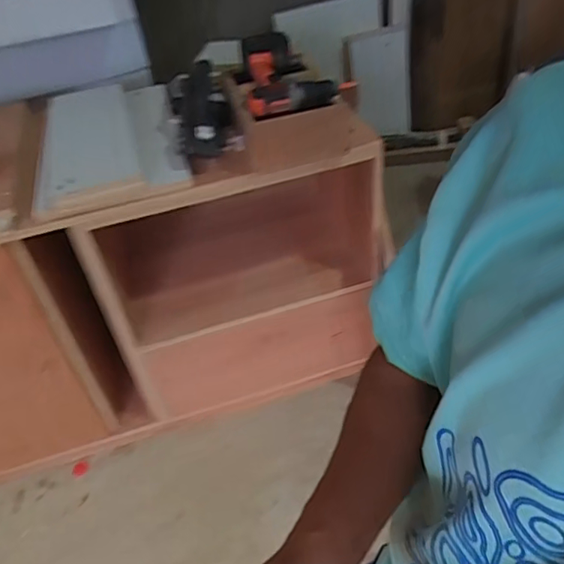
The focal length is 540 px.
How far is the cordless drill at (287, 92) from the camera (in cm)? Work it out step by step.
Opposite edges: (235, 81), (355, 82)
Actual span ~ 23.0 cm
Apparent span = sqrt((355 - 235)**2 + (82 - 81)**2) = 120 px
Depth = focal length * actual span / apparent span = 540 * 23.0 / 120 = 103.5 cm
